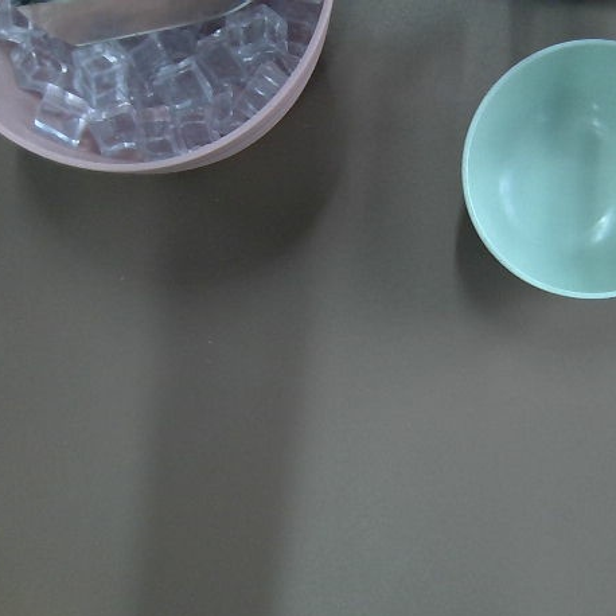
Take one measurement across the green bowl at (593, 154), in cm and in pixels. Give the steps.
Actual size ≈ 13.7 cm
Edge pixels: (593, 41), (593, 297)
Apparent size = 297 - 41 = 256 px
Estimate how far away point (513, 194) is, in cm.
37.7
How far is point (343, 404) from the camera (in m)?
0.39
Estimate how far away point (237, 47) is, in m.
0.32
